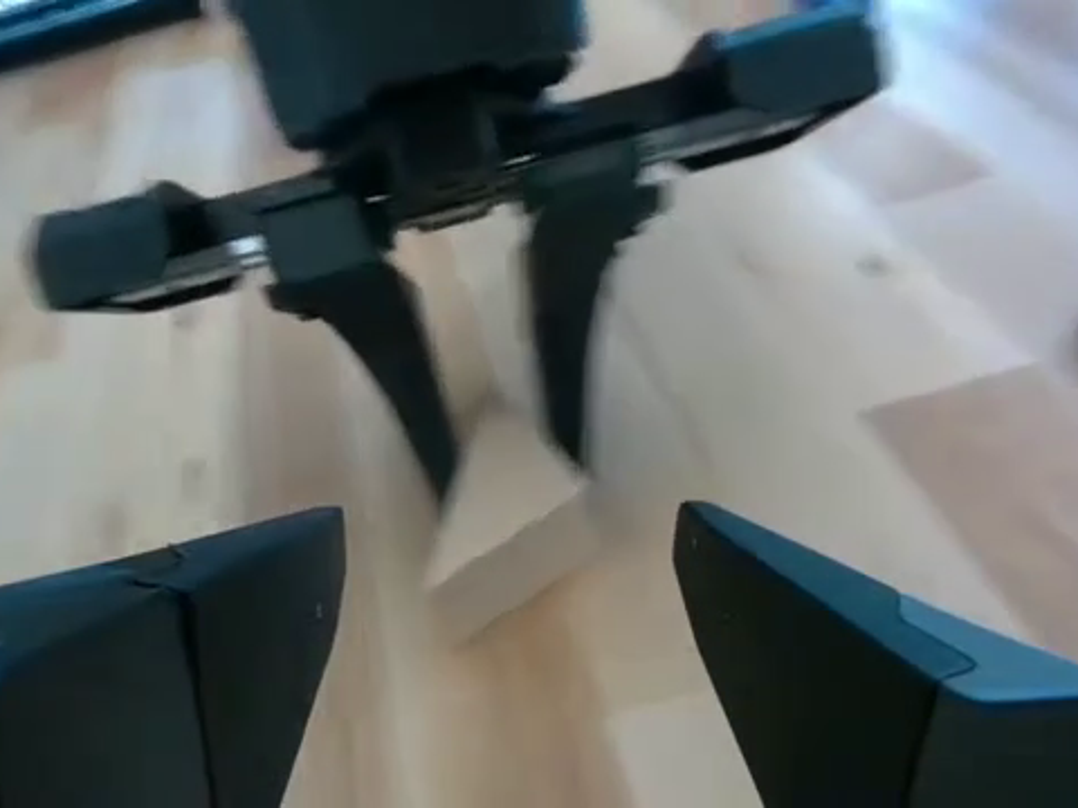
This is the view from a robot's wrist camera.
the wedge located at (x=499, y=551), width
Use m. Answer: Close to 0.039 metres.
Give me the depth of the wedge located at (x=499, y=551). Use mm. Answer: It's 164 millimetres away.
